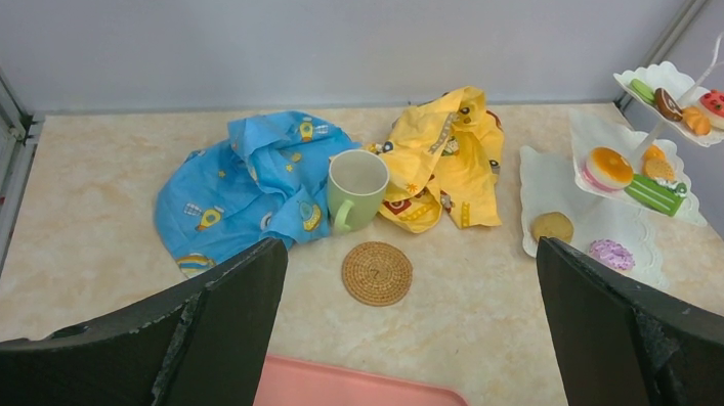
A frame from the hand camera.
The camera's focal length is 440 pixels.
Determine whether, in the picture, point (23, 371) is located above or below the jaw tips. Point (23, 371) appears below the jaw tips in the picture.
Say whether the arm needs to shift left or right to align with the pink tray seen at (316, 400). I'd say left.
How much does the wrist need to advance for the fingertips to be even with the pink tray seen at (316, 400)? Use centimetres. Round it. The pink tray seen at (316, 400) is 6 cm ahead.
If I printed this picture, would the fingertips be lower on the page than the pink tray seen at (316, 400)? No.
